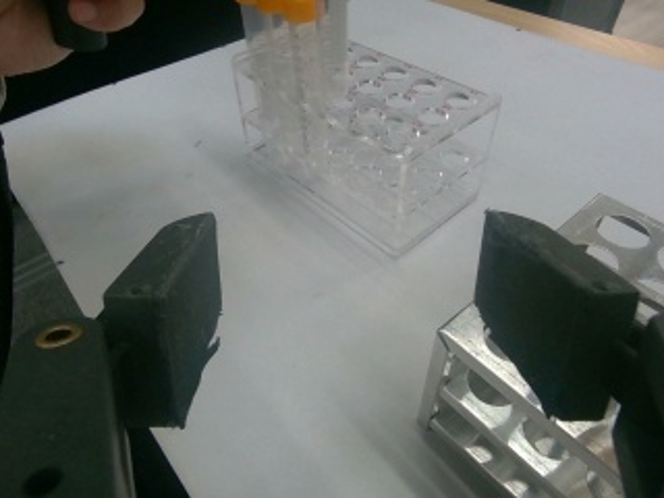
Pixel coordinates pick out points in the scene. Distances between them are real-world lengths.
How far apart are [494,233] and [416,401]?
0.130 metres

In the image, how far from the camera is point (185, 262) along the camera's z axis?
0.271 ft

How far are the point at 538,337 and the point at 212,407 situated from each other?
0.163 meters

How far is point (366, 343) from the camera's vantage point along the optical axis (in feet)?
0.746

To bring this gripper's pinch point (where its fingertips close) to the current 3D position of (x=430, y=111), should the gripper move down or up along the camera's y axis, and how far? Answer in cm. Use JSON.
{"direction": "up", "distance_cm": 8.4}

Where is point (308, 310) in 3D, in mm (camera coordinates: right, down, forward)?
(-13, 33, 242)

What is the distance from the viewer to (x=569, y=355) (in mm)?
77

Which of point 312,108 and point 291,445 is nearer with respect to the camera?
point 291,445

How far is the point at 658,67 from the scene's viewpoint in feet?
1.485

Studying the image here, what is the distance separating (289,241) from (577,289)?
21.4 cm

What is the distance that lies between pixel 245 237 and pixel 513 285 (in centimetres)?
21.0

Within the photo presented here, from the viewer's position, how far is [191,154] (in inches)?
13.54

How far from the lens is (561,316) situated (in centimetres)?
7.9

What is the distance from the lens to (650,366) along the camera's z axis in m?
0.068

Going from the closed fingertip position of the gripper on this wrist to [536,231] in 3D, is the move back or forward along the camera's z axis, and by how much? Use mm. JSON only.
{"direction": "back", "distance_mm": 18}

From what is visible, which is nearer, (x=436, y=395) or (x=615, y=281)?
(x=615, y=281)

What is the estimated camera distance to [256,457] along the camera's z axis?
0.623 feet

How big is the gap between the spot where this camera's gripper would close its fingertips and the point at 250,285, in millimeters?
151

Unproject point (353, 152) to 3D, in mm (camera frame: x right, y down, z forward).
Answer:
(12, -53, 250)

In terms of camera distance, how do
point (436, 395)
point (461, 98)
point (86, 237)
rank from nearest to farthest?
1. point (436, 395)
2. point (461, 98)
3. point (86, 237)

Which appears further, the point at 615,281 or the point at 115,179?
the point at 115,179

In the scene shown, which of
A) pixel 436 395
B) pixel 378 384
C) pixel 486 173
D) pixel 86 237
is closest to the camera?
pixel 436 395

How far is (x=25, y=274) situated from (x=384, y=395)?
1292mm

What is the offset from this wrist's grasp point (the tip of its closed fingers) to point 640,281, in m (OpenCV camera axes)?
(0.101, 0.003, 0.045)

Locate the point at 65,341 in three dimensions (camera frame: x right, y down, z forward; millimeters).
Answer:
(-41, 14, 67)

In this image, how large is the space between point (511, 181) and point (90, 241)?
28.2 centimetres

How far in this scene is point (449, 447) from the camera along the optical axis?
7.48 inches
